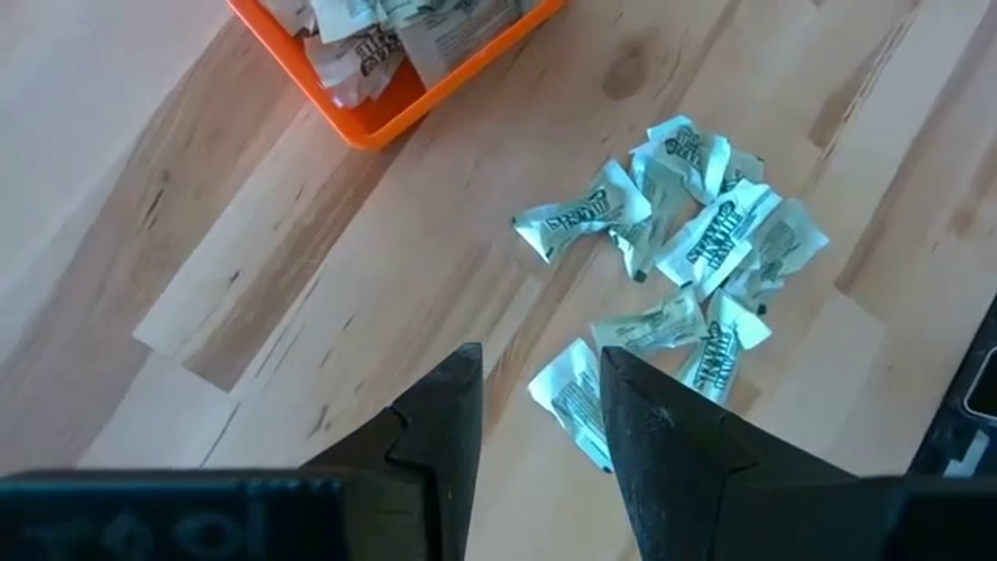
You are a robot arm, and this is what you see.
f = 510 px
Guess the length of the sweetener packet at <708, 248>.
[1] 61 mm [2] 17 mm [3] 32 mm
[1] 61 mm
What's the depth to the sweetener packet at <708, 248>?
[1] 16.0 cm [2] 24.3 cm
[2] 24.3 cm
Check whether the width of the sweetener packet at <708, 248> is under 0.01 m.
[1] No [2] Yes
[1] No
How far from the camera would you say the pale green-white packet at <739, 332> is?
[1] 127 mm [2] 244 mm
[2] 244 mm
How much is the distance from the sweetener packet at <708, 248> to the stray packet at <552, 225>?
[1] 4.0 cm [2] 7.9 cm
[2] 7.9 cm
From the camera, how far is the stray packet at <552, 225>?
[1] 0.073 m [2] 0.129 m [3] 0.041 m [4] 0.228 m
[4] 0.228 m
